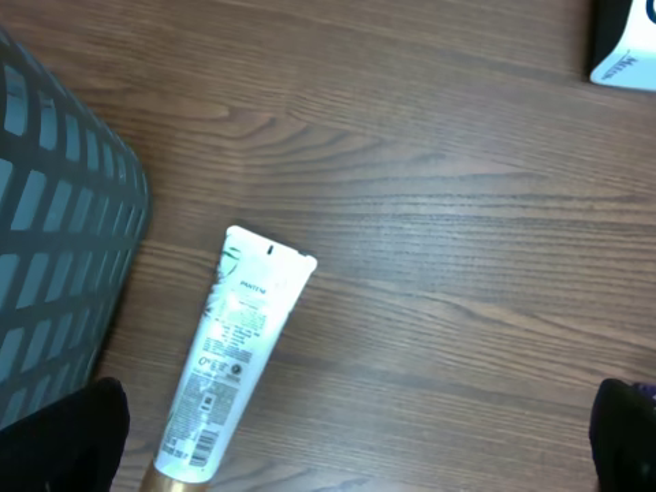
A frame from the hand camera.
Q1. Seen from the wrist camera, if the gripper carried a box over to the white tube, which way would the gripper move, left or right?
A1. left

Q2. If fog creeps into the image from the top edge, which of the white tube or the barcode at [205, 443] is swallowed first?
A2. the white tube

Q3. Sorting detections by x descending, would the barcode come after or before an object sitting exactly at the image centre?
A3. after

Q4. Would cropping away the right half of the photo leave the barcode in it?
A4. yes

